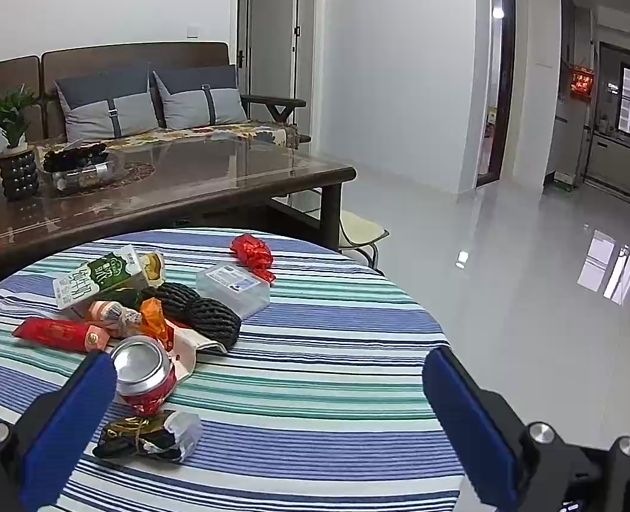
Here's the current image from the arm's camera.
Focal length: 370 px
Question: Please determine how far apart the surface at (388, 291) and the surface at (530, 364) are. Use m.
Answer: 0.87 meters.

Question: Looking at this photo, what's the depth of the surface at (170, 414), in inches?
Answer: 11 inches.

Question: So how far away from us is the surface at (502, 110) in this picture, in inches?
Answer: 124 inches.

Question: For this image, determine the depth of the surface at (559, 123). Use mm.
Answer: 3177 millimeters.

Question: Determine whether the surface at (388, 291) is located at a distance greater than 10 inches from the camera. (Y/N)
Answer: Y.

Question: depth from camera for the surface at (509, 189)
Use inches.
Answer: 122 inches.

